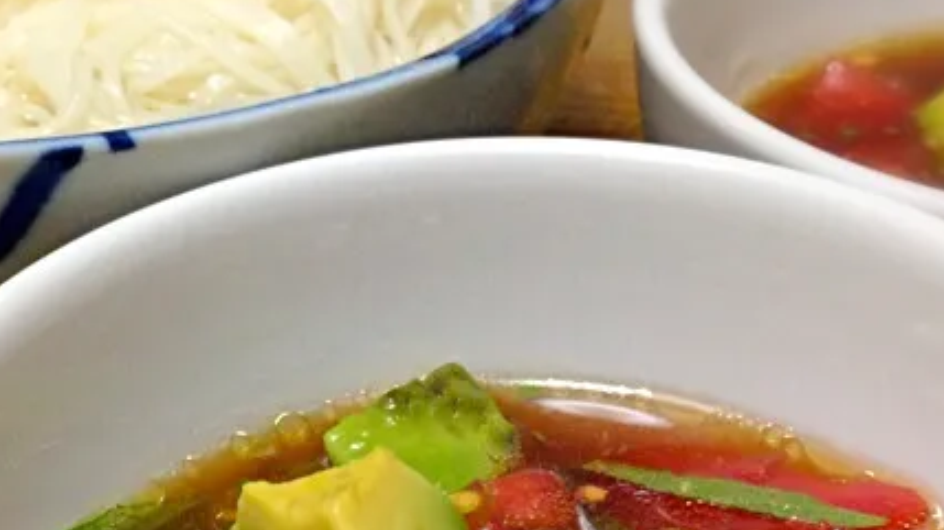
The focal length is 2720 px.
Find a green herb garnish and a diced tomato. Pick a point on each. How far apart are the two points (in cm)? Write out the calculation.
Green herb garnish: at (740, 495), depth: about 26.8 cm
Diced tomato: at (749, 524), depth: about 26.6 cm
Gap in the image plane: about 0.3 cm
Depth gap = 26.8 - 26.6 = 0.2 cm
Straight-line distance = sqrt(gap in the image plane^2 + depth gap^2) = sqrt(0.3^2 + 0.2^2) = 0.4 cm
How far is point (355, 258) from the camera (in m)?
0.279
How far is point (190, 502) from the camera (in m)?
0.276
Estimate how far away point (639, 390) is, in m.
0.287
